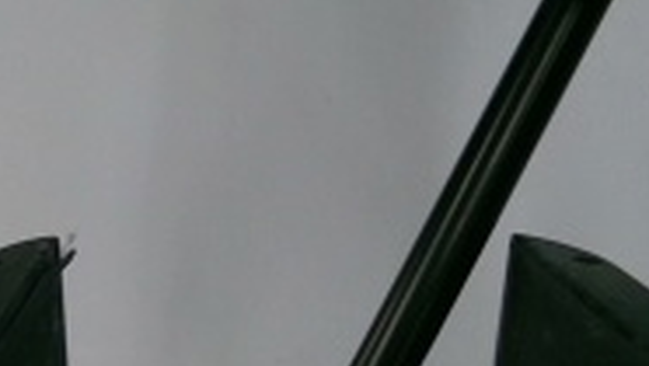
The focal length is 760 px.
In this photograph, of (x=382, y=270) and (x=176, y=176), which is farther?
(x=176, y=176)

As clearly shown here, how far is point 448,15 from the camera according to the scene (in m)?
0.22

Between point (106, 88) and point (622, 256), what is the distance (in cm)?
19.7

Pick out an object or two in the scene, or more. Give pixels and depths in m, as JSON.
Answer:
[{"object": "pen", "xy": [441, 280], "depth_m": 0.092}]

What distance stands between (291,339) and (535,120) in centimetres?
13.9

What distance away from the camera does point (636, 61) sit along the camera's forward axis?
18.9cm

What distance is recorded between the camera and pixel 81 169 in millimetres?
291

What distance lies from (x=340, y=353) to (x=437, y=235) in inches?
4.90

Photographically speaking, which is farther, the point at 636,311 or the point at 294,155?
the point at 294,155

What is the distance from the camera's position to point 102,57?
11.76 inches

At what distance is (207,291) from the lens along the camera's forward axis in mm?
241

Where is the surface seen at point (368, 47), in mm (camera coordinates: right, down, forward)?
(12, -39, 230)

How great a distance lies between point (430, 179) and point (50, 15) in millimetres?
203

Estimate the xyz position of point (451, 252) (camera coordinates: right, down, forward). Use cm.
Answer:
(1.5, 0.8, 9.3)

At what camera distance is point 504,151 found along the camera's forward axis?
3.74 inches

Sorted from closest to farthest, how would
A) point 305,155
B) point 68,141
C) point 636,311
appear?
point 636,311 < point 305,155 < point 68,141

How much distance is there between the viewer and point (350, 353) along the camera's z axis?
0.21 meters

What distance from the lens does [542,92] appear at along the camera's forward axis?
0.10m
